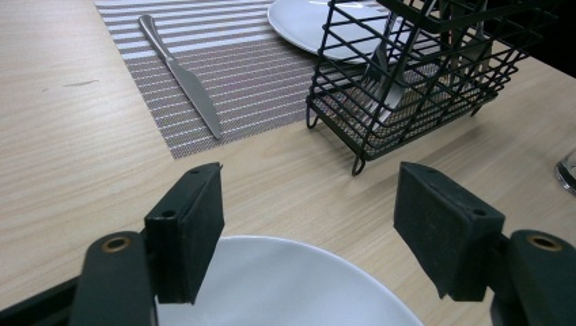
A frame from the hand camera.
Depth of the knife at (182, 75) from the viewer?
[1] 53 centimeters
[2] 16 centimeters
[3] 30 centimeters
[3] 30 centimeters
How far away from the viewer does the point at (492, 155) sit?
[1] 29 centimeters
[2] 48 centimeters
[1] 29 centimeters
how much behind the point at (372, 59) is the point at (292, 129)
[1] 5 centimeters
[2] 7 centimeters
[1] 5 centimeters
Which of these two is further from the camera: the point at (165, 260), the point at (237, 197)?
[1] the point at (165, 260)
[2] the point at (237, 197)
[2] the point at (237, 197)
Let me know the depth of the point at (285, 158).
[1] 59 centimeters
[2] 38 centimeters
[3] 24 centimeters
[3] 24 centimeters
depth of the point at (276, 59)
[1] 164 centimeters
[2] 356 centimeters
[3] 75 centimeters
[4] 35 centimeters
[4] 35 centimeters
The point at (237, 197) to the knife at (182, 75), how far?
[1] 10 centimeters
[2] 16 centimeters
[2] 16 centimeters
